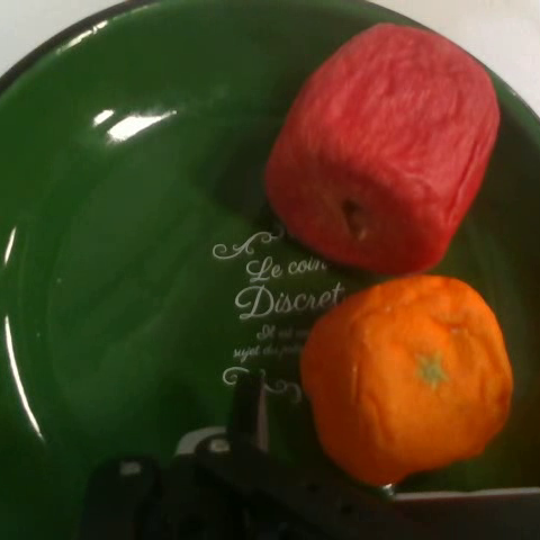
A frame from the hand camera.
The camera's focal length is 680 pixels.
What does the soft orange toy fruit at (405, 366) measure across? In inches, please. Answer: 2.4in
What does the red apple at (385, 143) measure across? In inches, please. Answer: 2.4in
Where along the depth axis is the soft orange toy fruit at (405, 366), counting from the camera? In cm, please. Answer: 19.0cm
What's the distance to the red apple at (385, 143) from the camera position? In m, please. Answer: 0.195m
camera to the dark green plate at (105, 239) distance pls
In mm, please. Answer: 236mm
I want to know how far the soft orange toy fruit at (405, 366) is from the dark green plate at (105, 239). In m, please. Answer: 0.113m
